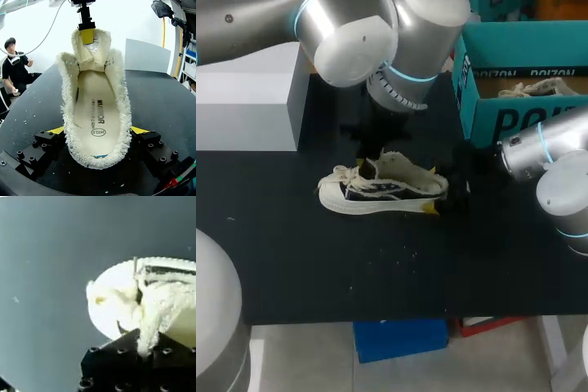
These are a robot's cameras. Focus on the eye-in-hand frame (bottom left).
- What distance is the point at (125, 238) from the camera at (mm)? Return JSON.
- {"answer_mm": 236}
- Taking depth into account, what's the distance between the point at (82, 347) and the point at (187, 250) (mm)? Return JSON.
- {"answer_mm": 190}
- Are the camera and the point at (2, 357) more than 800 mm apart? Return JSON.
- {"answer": false}
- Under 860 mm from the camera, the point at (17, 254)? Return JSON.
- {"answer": true}
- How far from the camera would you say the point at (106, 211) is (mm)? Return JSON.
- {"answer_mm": 249}
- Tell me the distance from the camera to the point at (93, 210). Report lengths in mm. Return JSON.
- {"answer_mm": 260}
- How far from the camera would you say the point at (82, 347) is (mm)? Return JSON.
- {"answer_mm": 276}
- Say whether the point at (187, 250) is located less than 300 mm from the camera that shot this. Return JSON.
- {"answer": true}
